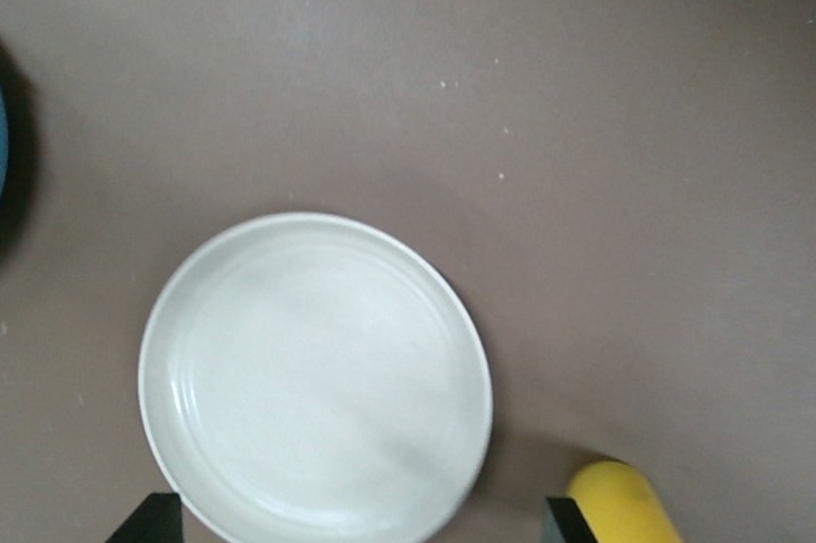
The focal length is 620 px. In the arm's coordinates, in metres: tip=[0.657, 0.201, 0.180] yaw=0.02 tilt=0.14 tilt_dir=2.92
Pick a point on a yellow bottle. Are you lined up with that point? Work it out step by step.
Yellow bottle: pixel (640, 537)
Spot straight below the gripper: (428, 368)
Offset right in the picture: about 0.098 m
Offset up in the picture: about -0.059 m
Picture right, in the arm's axes = (cos(yaw), sin(yaw)) = (cos(0.02), sin(0.02)) = (1.000, 0.020)
Picture up, in the arm's axes = (-sin(yaw), cos(yaw)) = (-0.020, 1.000)
Move = offset right * picture right + offset up * picture up = 0.098 * (1.000, 0.020) + (-0.059) * (-0.020, 1.000) = (0.099, -0.057) m
Target = tip + move = (0.657, 0.201) + (0.099, -0.057) = (0.756, 0.144) m
Distance to move = sqrt(0.099^2 + (-0.057)^2) = 0.114 m
Lined up (within 0.02 m)? 0.114 >= 0.02, so no
